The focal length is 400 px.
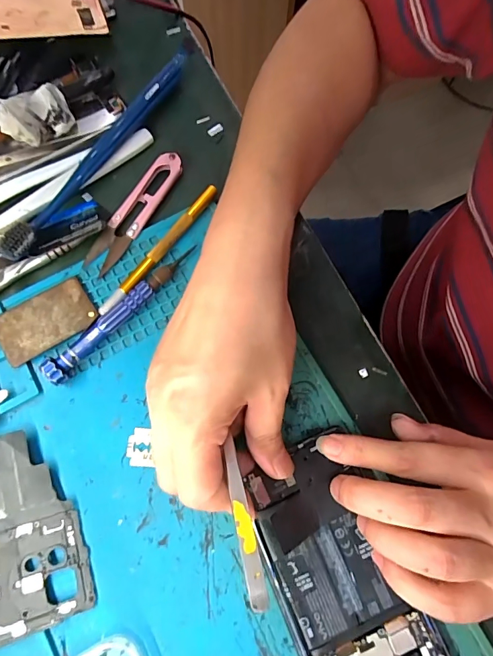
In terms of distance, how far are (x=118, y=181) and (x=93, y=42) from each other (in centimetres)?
11.7

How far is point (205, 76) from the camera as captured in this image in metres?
0.319

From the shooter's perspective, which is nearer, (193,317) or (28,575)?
(193,317)

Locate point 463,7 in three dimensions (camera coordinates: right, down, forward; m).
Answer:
(0.124, -0.184, 0.229)

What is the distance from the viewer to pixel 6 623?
0.215 meters

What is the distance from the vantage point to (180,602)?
0.226 m

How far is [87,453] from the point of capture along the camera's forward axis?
9.62 inches

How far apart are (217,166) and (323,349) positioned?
0.156 m

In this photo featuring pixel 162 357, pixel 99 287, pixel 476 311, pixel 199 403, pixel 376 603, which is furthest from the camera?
pixel 476 311

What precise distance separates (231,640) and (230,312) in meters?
0.182

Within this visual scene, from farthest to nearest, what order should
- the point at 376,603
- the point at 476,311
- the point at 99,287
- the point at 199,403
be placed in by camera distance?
the point at 476,311 → the point at 99,287 → the point at 376,603 → the point at 199,403

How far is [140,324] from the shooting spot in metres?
0.266

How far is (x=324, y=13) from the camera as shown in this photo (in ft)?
0.864

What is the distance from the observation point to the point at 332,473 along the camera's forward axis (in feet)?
0.768

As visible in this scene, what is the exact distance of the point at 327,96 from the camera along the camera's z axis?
24.7 cm

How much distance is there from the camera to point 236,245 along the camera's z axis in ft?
0.640

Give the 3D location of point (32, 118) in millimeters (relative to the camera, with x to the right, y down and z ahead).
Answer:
(-149, -146, 280)

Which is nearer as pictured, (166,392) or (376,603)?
(166,392)

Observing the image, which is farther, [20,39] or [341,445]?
[20,39]

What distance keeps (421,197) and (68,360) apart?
1010 millimetres

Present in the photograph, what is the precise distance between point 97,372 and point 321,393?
0.473ft

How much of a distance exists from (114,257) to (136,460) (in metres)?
0.135

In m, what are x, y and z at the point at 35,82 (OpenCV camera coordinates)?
(-0.165, -0.193, 0.314)
